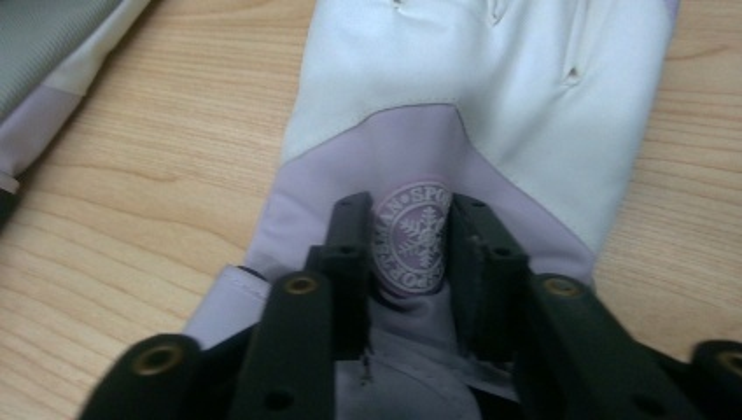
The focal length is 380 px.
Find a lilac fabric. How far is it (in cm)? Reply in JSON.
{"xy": [408, 240], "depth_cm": 9.2}
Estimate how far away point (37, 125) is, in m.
0.145
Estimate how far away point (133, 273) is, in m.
0.135
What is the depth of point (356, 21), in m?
0.118
